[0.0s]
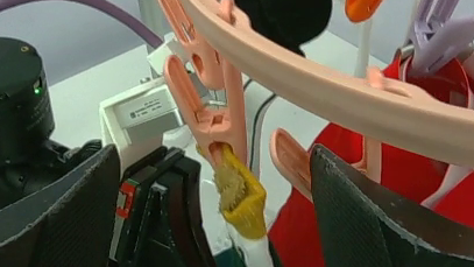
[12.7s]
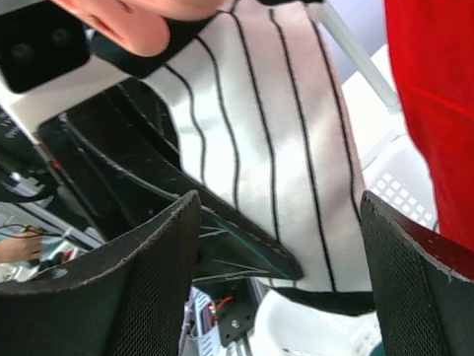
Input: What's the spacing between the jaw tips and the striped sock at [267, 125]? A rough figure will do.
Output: 3 cm.
